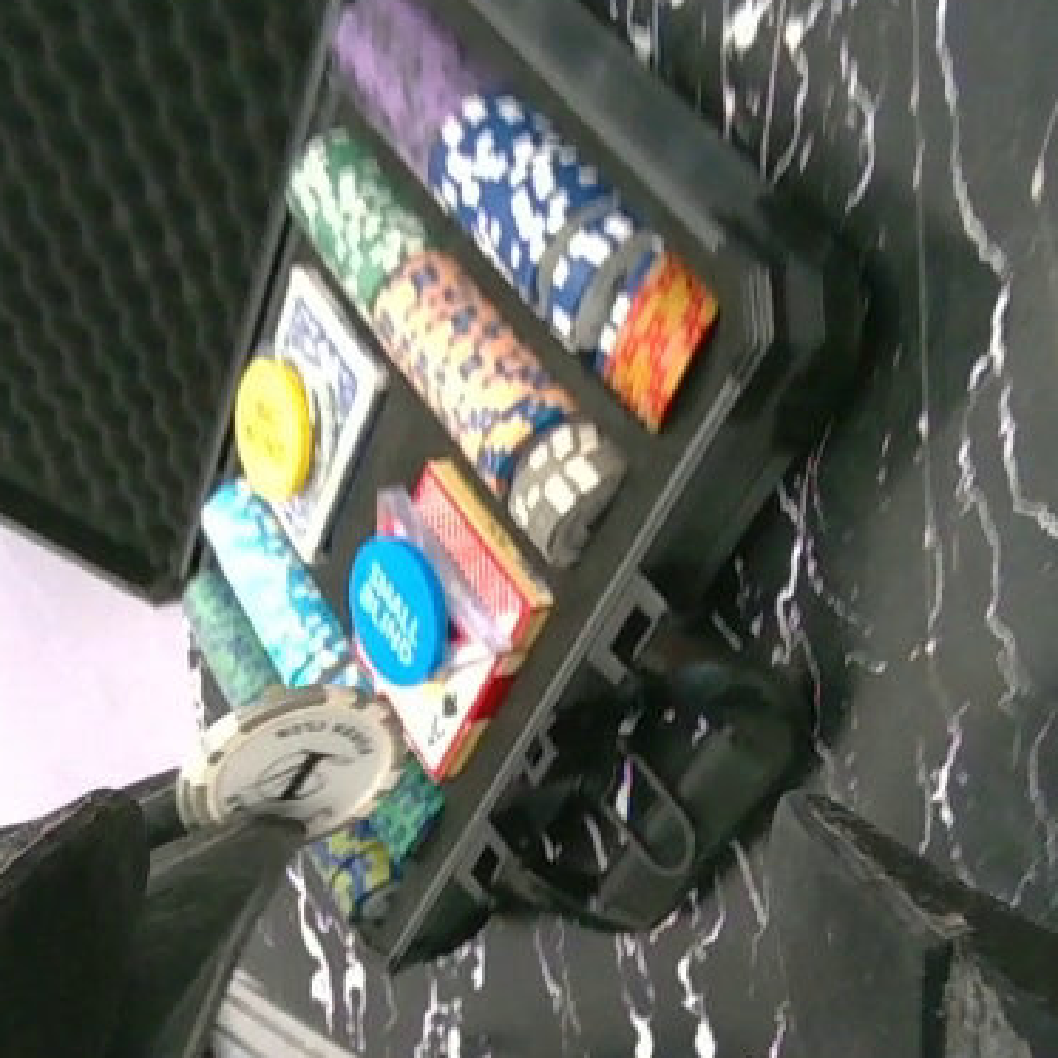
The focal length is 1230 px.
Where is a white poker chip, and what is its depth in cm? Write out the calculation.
Position in the image: (299, 758)
Edges: (198, 749), (398, 769)
Size in the image = √((398 - 198)² + (769 - 749)²) = 201 px
Real size ≈ 3.7 cm
Depth = focal length · real size / size in the image = 1230 · 3.7 / 201 = 22.6 cm
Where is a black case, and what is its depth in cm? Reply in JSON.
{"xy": [75, 435], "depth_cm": 57.7}
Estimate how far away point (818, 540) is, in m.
0.357
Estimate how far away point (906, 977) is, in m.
0.097
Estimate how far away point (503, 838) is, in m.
0.425
